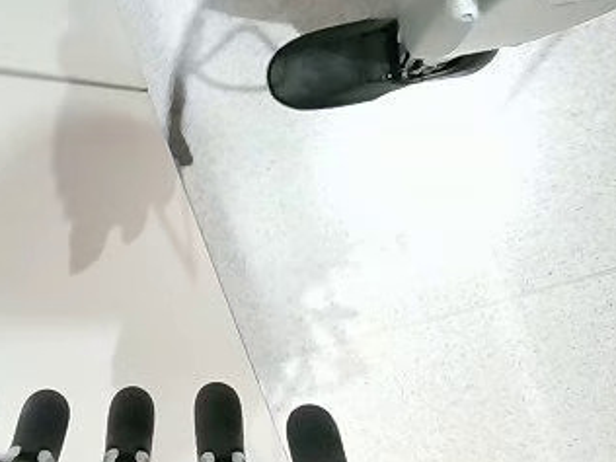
The image puts the surface at <609, 326> at a depth of 0.649 m.
The estimated depth of the surface at <94, 141> from the camera is 0.341 m.
The surface at <269, 242> has a depth from the camera of 0.605 m.
Of the pair the surface at <166, 390> and the surface at <521, 156>, the one farther out is the surface at <521, 156>.
The depth of the surface at <297, 221> is 0.606 m.
The camera sees the surface at <369, 367> at a depth of 0.625 m.
